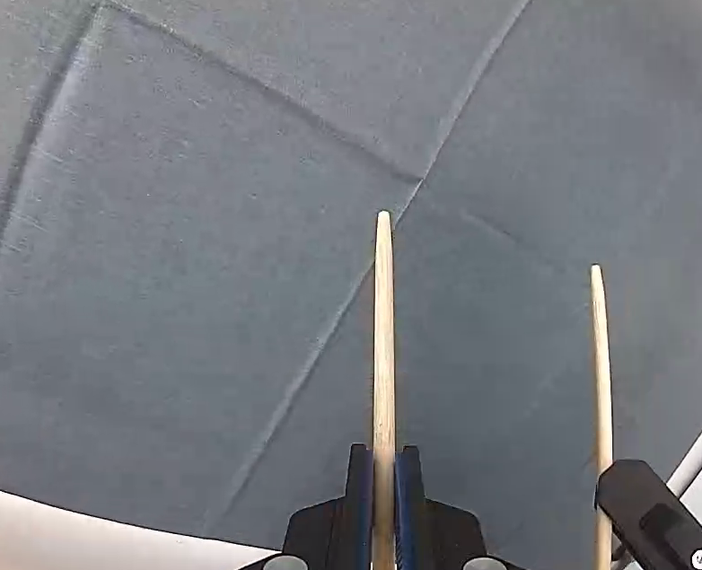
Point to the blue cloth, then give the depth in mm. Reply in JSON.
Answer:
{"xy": [202, 101], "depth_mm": 266}

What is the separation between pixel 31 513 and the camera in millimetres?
321

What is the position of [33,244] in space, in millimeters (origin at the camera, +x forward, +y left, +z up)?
(259, 169, 24)

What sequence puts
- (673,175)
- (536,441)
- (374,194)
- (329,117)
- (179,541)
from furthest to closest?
1. (536,441)
2. (673,175)
3. (179,541)
4. (374,194)
5. (329,117)

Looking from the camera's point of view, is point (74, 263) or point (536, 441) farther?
point (536, 441)

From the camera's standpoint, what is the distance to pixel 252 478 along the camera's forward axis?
1.231ft

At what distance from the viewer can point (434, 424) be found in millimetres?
416

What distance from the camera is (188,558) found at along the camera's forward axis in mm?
383

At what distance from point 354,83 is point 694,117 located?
31.1cm

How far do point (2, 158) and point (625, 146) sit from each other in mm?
413

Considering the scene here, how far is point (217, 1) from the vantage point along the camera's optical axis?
0.247 m

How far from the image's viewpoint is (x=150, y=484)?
0.347 metres

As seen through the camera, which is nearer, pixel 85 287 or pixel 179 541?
pixel 85 287

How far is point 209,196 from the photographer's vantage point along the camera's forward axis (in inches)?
11.28

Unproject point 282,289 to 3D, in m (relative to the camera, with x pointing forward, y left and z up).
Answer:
(0.324, 0.040, -0.002)

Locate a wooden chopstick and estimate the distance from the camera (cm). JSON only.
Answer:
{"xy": [383, 371], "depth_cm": 14.2}

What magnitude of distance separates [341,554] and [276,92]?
246mm

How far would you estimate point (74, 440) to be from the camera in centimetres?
31.3

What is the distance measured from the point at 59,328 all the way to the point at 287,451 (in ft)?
0.586
